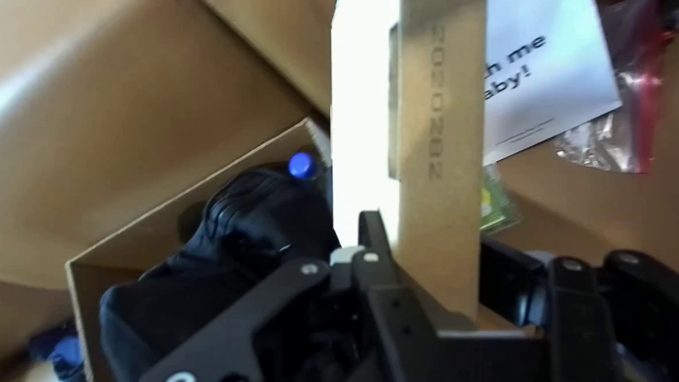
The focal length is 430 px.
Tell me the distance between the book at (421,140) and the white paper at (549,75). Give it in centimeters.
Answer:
Around 46.5 centimeters, point to point.
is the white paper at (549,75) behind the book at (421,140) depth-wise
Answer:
yes
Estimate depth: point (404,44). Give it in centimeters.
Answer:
About 12.2 centimeters.
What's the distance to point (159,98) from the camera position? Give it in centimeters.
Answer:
The camera is 45.5 centimeters from point (159,98).
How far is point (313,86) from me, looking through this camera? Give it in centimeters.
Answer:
About 50.3 centimeters.
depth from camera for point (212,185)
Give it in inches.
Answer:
The camera is 20.8 inches from point (212,185).
